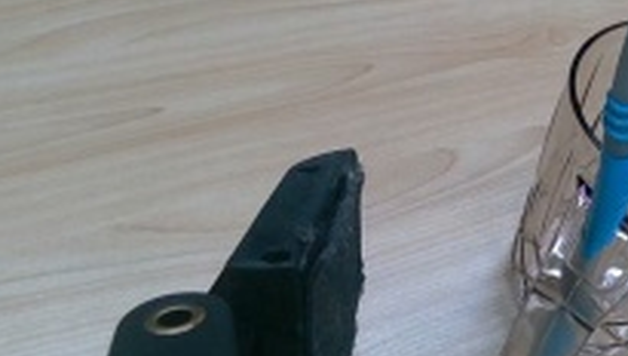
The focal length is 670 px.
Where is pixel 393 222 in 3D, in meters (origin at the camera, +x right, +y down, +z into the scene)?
(0.033, 0.018, 0.272)

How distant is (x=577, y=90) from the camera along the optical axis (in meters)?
0.193

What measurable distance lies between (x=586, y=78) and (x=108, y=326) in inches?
7.17

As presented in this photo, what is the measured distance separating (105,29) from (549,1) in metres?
0.233

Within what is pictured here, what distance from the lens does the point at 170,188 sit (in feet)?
0.931

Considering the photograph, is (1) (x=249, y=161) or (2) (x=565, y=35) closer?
(1) (x=249, y=161)

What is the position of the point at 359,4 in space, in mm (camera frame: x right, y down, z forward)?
(25, -92, 355)

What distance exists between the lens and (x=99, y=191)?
0.931 ft

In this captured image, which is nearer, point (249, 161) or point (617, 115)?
point (617, 115)

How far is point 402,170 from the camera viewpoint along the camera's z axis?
28.7 centimetres

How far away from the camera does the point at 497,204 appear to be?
0.903 ft

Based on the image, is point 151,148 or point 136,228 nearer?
point 136,228

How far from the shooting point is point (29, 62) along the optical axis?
0.328 m

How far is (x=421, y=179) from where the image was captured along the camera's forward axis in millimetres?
284

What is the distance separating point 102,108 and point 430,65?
0.494 feet

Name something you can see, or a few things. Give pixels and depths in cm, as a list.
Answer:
- toothbrush [626, 127]: 13.6 cm

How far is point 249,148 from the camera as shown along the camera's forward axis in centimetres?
29.6

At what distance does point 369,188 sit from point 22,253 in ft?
0.429
